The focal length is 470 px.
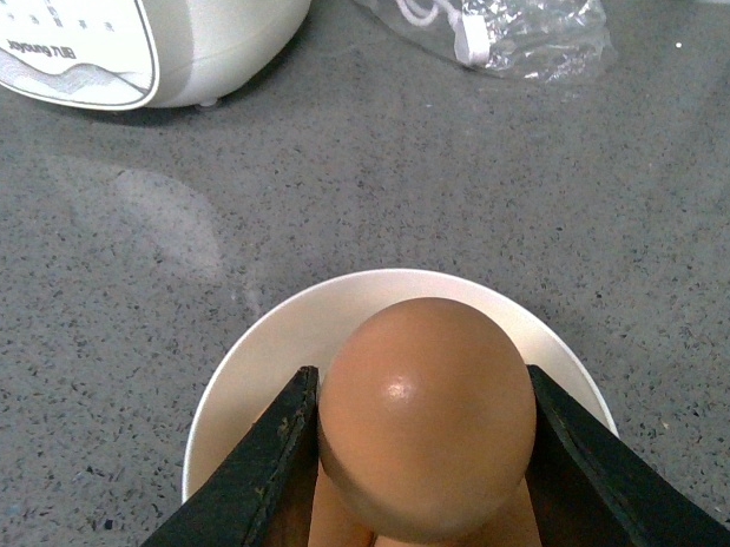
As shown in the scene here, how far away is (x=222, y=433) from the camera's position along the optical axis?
0.450ft

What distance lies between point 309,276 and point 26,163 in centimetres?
20.6

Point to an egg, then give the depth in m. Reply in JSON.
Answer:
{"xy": [422, 419], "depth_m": 0.078}

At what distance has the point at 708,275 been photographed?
8.45 inches

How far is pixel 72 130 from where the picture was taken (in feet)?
1.01

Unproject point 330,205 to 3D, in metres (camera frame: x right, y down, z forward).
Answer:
(-0.018, -0.036, 0.253)

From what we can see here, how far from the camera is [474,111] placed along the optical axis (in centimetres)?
30.7

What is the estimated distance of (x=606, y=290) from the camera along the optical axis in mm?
211

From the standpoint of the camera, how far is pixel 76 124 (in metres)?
0.31

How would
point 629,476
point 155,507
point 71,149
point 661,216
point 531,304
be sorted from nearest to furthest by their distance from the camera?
point 629,476
point 155,507
point 531,304
point 661,216
point 71,149

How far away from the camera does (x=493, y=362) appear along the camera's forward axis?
82 mm

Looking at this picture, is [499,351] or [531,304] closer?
[499,351]

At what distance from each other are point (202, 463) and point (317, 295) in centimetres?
6.0

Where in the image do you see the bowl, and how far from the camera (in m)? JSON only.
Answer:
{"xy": [287, 318], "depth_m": 0.153}

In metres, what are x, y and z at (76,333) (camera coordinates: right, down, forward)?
(-0.128, 0.026, 0.207)

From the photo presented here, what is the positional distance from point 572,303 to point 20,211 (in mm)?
293

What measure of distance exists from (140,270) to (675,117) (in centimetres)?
33.0

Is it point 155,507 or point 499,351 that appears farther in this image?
point 155,507

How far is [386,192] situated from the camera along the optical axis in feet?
0.85
